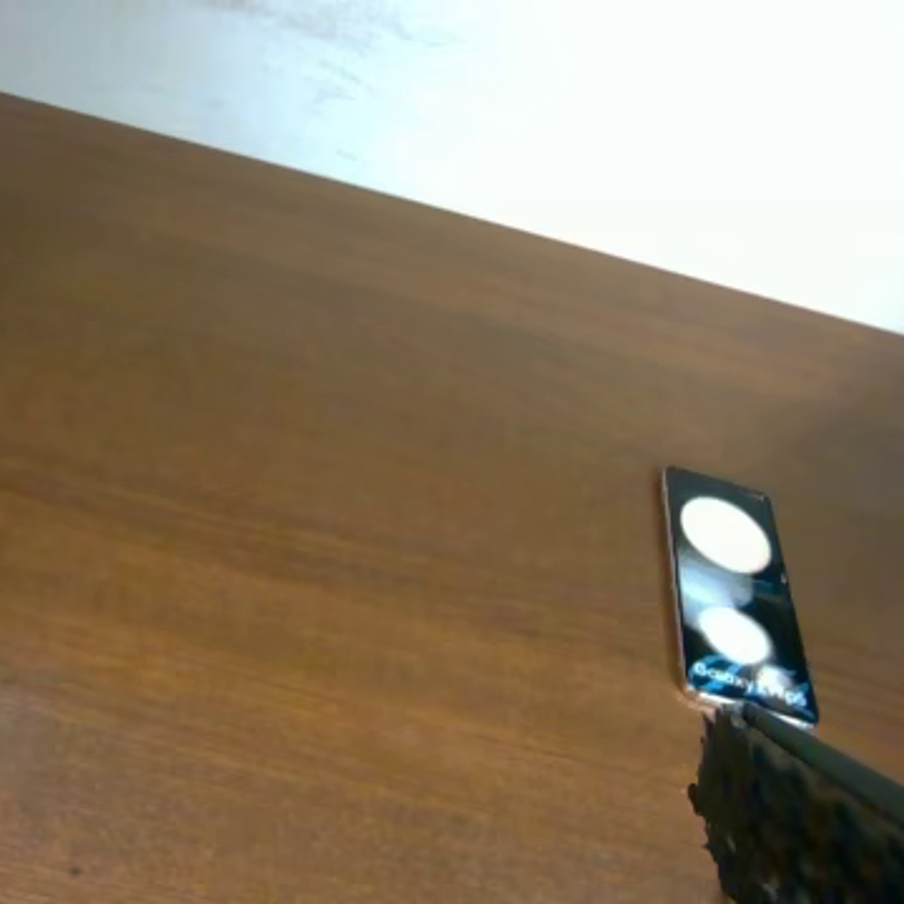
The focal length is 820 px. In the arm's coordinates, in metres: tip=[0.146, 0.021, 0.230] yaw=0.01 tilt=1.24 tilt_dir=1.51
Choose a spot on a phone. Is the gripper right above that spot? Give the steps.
Phone: pixel (742, 644)
Where the gripper would land: below the image
Error right in the image ≈ 0.269 m
Error up in the image ≈ 0.190 m
Image right, in the arm's axes = (cos(yaw), sin(yaw)) = (cos(0.01), sin(0.01)) = (1.000, 0.010)
Image up, in the arm's axes = (-sin(yaw), cos(yaw)) = (-0.010, 1.000)
Move = error right × image right + error up × image up = 0.269 × (1.000, 0.010) + 0.190 × (-0.010, 1.000) = (0.267, 0.193) m
New position = tip + move = (0.146, 0.021) + (0.267, 0.193) = (0.413, 0.214) m
Length of the move = √(0.267² + 0.193²) = 0.329 m
Lined up (within 0.02 m)? 0.329 ≥ 0.02, so no
